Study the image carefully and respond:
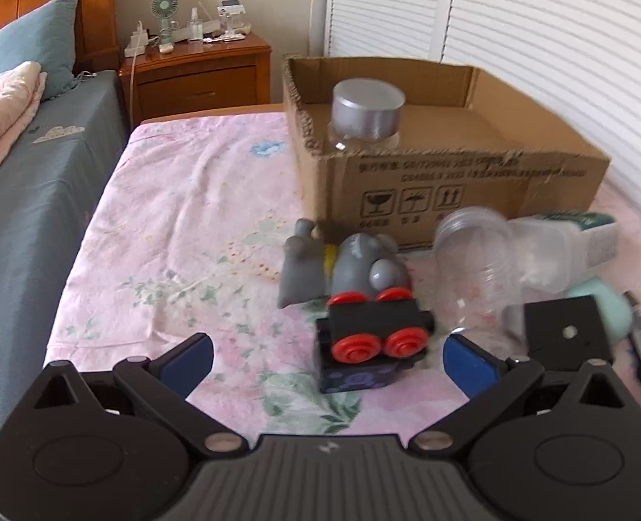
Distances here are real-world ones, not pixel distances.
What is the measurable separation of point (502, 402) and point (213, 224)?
230 millimetres

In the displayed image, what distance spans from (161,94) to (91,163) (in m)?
0.442

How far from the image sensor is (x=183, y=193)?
0.281 meters

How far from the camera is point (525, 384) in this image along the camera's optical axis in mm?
75

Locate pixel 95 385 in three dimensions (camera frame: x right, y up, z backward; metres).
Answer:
(-0.061, -0.034, -0.079)

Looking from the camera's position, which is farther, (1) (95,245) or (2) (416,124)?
(2) (416,124)

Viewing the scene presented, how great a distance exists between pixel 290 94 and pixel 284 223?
0.106 metres

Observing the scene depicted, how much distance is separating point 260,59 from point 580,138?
984mm

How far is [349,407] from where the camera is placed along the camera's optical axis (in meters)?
0.165

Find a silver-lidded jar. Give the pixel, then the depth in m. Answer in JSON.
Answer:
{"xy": [369, 114], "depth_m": 0.173}

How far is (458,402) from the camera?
0.166 m

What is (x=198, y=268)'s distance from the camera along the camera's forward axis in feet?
0.731

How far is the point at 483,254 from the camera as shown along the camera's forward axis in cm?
19.2

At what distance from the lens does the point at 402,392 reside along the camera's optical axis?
0.559 ft

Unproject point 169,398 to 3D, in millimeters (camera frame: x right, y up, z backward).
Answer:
(-35, -32, -73)

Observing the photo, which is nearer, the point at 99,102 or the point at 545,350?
the point at 545,350

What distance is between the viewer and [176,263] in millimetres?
226

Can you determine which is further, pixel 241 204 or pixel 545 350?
pixel 241 204
